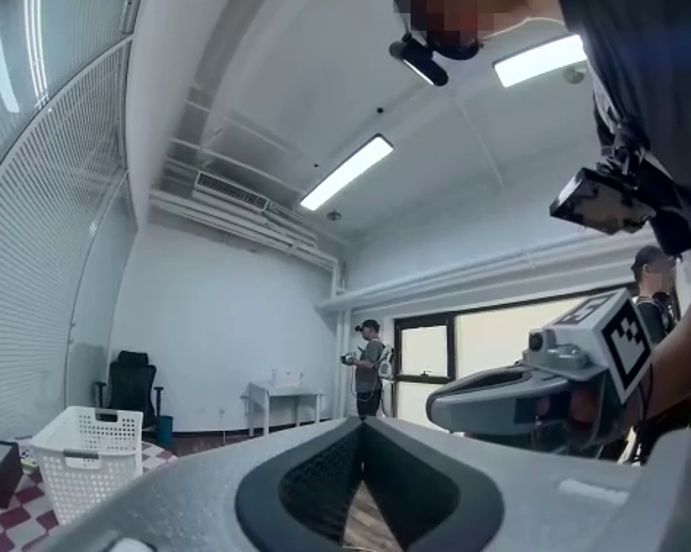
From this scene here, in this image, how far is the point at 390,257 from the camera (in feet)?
10.733

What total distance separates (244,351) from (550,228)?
395.1 centimetres

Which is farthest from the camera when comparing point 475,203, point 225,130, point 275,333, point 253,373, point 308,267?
point 308,267

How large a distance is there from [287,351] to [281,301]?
2.512 ft

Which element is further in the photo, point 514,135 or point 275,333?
point 275,333

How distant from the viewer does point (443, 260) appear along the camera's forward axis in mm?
2610

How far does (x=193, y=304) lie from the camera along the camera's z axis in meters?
2.540

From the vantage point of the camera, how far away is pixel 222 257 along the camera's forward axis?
2949 mm

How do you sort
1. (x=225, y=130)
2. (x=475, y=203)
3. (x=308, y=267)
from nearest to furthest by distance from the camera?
(x=225, y=130) < (x=475, y=203) < (x=308, y=267)

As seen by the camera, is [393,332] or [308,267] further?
[308,267]

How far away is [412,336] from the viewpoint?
3.050 m

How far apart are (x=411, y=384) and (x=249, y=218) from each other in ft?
10.505

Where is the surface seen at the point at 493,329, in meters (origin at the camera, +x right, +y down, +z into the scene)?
(1.770, 0.599, 2.251)

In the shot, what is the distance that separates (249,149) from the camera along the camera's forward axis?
2452mm

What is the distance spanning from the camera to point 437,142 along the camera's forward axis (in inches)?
85.70

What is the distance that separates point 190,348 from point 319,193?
2.389 m

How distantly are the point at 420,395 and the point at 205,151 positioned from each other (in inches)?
153.84

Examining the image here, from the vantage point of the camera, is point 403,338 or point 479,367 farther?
point 403,338

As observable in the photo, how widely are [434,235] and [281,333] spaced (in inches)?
102.37

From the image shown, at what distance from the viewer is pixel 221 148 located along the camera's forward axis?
2393 mm

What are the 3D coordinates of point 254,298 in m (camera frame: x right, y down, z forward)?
(-1.313, 0.304, 3.093)

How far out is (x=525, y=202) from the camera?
198.6cm

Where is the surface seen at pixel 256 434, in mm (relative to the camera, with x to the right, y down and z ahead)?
(-1288, 2136, 2477)
